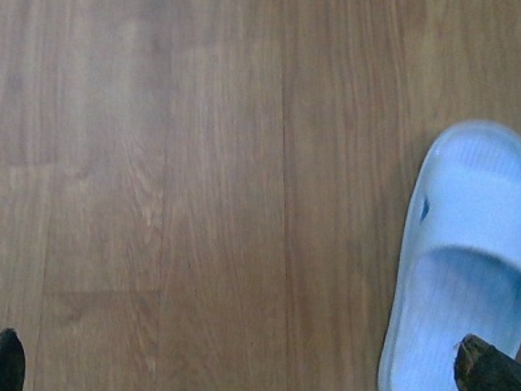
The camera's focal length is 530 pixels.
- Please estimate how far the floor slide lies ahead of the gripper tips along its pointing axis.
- ~24.9 centimeters
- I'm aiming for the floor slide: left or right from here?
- Right
